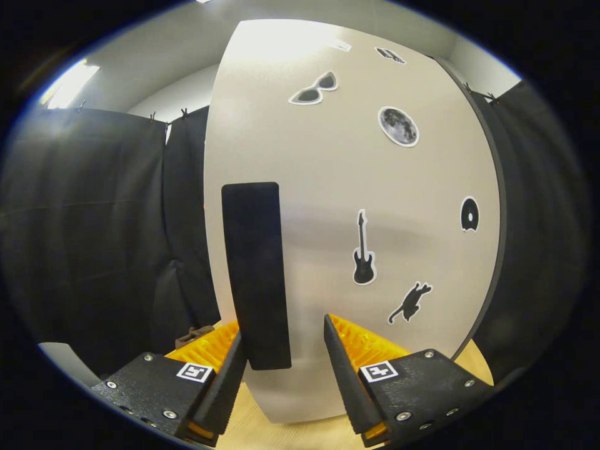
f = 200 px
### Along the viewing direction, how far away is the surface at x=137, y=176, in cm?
76.6 centimetres

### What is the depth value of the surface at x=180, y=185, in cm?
82.3 centimetres

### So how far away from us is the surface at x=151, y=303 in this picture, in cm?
73.6 centimetres

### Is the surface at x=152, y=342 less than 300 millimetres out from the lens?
nope

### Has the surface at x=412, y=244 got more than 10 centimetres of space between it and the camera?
yep

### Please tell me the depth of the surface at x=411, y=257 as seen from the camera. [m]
0.155 metres

